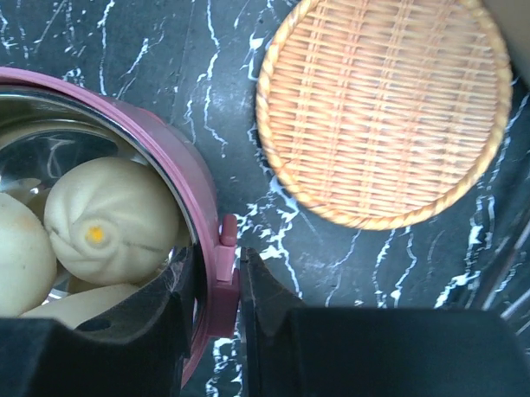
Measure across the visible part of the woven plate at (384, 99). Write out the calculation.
Physical size ≈ 17.7 cm
Edge pixels: (256, 115), (507, 115)
Apparent size = 507 − 256 = 251 px
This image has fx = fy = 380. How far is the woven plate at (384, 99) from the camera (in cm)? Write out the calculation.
Depth = focal length × physical size ÷ apparent size = 380 × 17.7 ÷ 251 = 26.8 cm
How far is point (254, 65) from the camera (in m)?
0.27
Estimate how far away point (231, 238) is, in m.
0.14
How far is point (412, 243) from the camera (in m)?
0.30
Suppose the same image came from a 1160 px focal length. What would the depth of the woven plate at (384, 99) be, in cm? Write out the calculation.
Depth = focal length × physical size ÷ apparent size = 1160 × 17.7 ÷ 251 = 81.8 cm
